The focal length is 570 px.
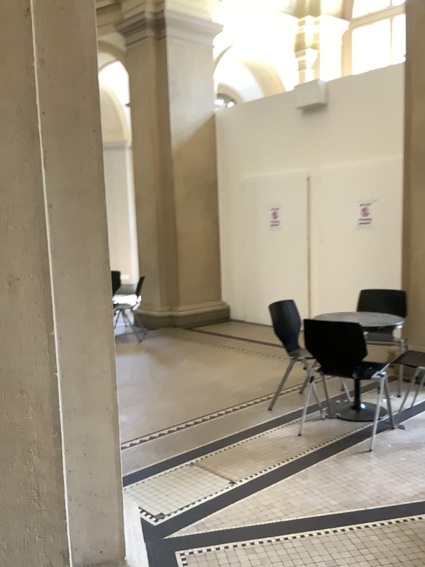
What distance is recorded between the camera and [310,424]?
13.1 feet

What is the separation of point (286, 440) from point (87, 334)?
7.34 feet

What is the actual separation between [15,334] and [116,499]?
0.70m

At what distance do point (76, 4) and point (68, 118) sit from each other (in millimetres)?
342

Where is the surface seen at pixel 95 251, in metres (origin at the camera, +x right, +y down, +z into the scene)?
(-0.38, -0.10, 1.85)

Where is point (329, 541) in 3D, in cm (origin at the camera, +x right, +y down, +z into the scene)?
(52, 116, 252)

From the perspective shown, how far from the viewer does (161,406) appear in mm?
4497

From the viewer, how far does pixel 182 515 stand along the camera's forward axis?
9.14 feet

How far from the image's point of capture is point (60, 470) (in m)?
1.74

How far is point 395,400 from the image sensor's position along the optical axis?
4.37 meters

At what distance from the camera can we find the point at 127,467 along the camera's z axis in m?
3.40

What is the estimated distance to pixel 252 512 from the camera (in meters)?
2.80

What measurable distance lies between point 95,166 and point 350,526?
1.98 meters

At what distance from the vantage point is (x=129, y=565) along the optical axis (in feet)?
7.31

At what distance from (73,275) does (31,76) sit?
606 mm

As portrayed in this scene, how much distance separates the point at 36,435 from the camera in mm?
1688

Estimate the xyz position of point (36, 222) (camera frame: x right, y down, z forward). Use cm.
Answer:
(-50, -17, 164)
